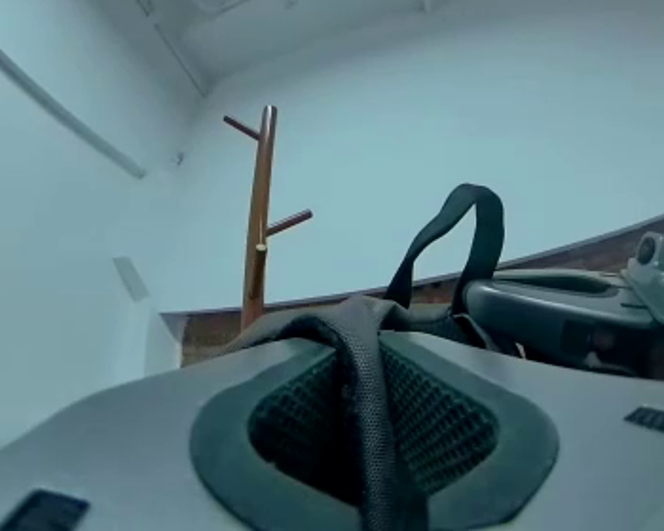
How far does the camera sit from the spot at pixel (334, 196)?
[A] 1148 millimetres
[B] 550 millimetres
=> [A] 1148 millimetres
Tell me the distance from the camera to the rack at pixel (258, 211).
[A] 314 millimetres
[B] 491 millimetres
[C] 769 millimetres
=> [B] 491 millimetres
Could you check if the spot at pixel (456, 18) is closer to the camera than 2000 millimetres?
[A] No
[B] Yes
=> [B] Yes
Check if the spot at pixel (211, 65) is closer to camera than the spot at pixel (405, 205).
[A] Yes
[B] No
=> [B] No
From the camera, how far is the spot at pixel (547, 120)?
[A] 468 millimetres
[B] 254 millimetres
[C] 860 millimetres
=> [C] 860 millimetres
